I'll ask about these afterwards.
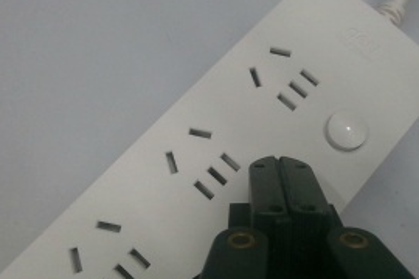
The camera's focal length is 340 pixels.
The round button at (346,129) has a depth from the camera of 116 mm.
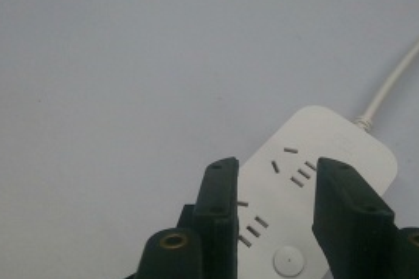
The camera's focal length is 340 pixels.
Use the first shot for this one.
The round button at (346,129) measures 15 mm across.
